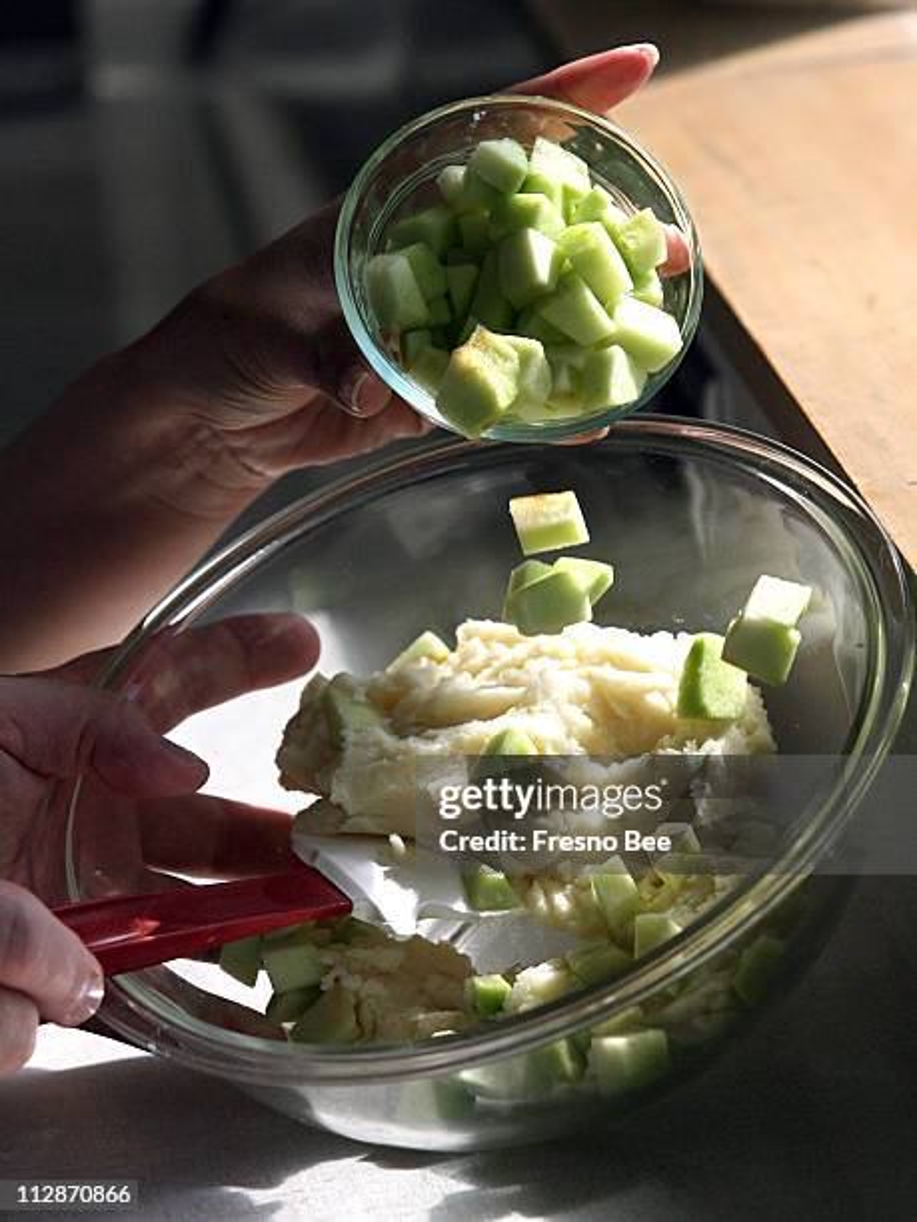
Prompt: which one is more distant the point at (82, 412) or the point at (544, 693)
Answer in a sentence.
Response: Given the point at (82, 412) and the point at (544, 693), the farther one from the lens is the point at (82, 412).

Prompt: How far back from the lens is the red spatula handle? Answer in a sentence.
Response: The camera sees the red spatula handle at a depth of 78 centimetres.

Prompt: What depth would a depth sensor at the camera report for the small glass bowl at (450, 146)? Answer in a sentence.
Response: Measured from the camera, the small glass bowl at (450, 146) is 85 centimetres away.

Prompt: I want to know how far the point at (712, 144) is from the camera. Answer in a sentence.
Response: As far as I can tell, the point at (712, 144) is 113 centimetres from the camera.

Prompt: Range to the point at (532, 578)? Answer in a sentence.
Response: The distance between the lens and the point at (532, 578) is 84 centimetres.

